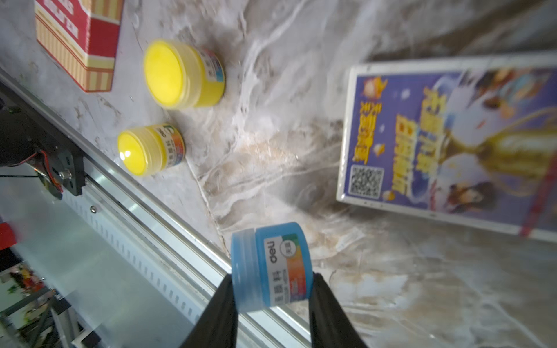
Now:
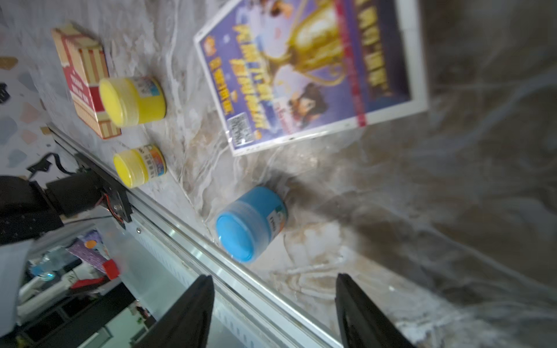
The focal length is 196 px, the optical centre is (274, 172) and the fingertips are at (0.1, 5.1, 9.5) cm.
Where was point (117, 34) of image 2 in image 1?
out of view
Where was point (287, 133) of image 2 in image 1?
[431, 209]
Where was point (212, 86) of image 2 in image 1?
[349, 126]
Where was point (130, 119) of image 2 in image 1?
[188, 102]
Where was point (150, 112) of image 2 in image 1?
[206, 98]
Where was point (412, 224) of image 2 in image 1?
[481, 297]
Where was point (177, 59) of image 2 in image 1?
[272, 55]
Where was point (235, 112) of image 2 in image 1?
[369, 164]
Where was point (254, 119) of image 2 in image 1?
[394, 181]
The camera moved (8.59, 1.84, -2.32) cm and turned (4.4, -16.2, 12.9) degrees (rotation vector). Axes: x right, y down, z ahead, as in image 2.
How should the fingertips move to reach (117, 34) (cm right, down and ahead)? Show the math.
Match in image 1: out of view, so can't triangulate
Depth ≈ 17.0 cm
Right of the camera ≈ -13.7 cm
Down from the camera ≈ -11.3 cm
Offset = (right, down, depth) - fingertips = (-13.7, -11.3, 17.0) - (0.1, 5.1, 9.5) = (-13.8, -16.4, 7.5) cm
Is that point where the fingertips would close? no
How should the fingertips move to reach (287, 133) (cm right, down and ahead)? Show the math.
Match in image 1: (431, 209)
Lens distortion: small
Corrected for the turn = (431, 209) rotated by (-4.4, 16.2, -12.9) degrees = (565, 183)
Disparity in x = 565 - 287 = 278 px
Pixels from centre = 565 - 274 = 291 px
Depth = (focal length * move right - pixels from centre * move ahead) / disparity = (196 * 8.59 - 291 * (-2.32)) / 278 = (1683.64 - (-675.12)) / 278 = 2358.76 / 278 = 8.5 cm
Right of the camera = (x - centre x) * depth / focal length = (287 - 274) * 8.5 / 196 = 0.6 cm
Down from the camera = (y - centre y) * depth / focal length = (133 - 172) * 8.5 / 196 = -1.7 cm
Offset = (right, down, depth) - fingertips = (0.6, -1.7, 8.5) - (0.1, 5.1, 9.5) = (0.5, -6.8, -1.0) cm
Is that point where the fingertips would close? no
